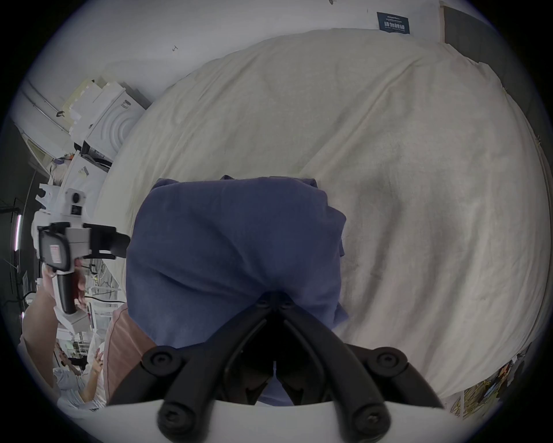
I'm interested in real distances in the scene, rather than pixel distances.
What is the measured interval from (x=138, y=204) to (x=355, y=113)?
397 mm

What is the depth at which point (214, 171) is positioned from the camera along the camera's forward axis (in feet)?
0.627

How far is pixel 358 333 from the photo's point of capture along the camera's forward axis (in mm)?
95

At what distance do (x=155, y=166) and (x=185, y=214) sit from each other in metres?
0.262

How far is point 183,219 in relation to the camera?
11.5 centimetres

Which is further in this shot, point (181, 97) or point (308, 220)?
point (181, 97)

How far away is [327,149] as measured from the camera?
145mm

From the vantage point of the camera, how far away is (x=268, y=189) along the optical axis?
0.106 m

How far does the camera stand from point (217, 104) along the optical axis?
9.98 inches

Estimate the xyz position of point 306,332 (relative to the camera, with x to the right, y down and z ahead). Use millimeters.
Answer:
(13, 48, 60)

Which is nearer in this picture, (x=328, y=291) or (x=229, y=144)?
(x=328, y=291)

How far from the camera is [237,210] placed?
0.105 m

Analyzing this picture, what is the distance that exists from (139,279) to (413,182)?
0.887 ft

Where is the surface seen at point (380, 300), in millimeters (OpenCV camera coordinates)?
(77, 58, 97)

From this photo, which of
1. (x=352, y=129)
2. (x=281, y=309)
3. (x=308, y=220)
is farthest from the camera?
(x=352, y=129)

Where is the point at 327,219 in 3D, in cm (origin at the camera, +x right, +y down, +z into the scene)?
(3.3, -0.2, 10.5)

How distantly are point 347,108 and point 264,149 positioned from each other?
113mm

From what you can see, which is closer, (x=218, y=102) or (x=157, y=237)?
(x=157, y=237)

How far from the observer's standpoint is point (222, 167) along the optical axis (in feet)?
0.618

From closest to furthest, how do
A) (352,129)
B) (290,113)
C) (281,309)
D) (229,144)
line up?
1. (281,309)
2. (352,129)
3. (290,113)
4. (229,144)

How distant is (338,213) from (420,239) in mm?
74

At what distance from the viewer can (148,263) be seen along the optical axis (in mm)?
115

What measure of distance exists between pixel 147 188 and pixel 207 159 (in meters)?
0.172
